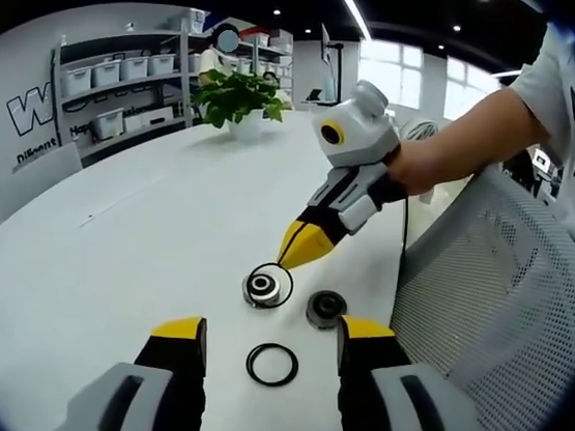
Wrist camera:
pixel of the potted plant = (235, 95)
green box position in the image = not in the image
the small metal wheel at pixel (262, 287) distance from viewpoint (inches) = 8.8
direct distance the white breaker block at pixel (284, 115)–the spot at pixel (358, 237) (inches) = not in the image
